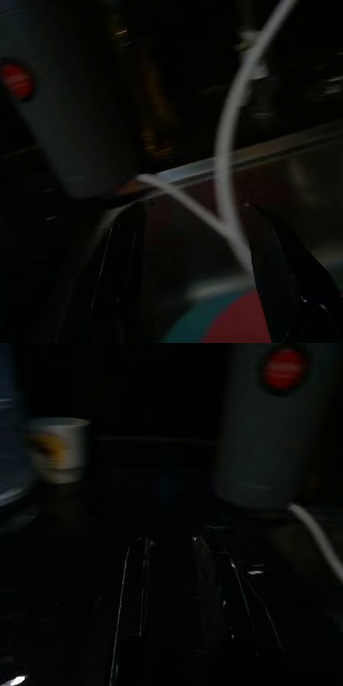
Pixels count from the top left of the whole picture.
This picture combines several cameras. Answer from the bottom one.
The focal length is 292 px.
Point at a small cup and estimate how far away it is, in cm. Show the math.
Location: (59, 448)
Edge pixels: (30, 450), (86, 450)
Span in pixels = 86 - 30 = 56 px
Physical span ~ 7.3 cm
Depth = focal length * physical span / span in pixels = 292 * 7.3 / 56 = 38.1 cm
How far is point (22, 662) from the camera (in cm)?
16.9
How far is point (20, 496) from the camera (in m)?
0.35
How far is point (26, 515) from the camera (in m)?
0.32
